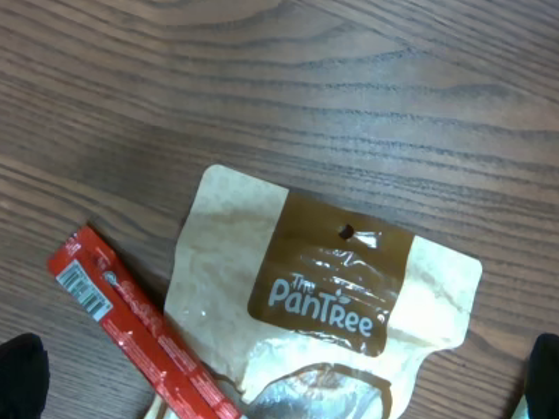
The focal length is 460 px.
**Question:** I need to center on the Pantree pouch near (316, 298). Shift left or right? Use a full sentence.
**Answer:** Measured against the claw, the Pantree pouch near (316, 298) lies right.

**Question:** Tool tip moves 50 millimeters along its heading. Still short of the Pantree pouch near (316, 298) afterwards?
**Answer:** yes

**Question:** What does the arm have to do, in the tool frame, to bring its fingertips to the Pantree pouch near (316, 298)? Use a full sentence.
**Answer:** Using the gripper's own axes, the move from the fingertips to the Pantree pouch near (316, 298) is 18 millimeters right, 67 millimeters down and 106 millimeters forward.

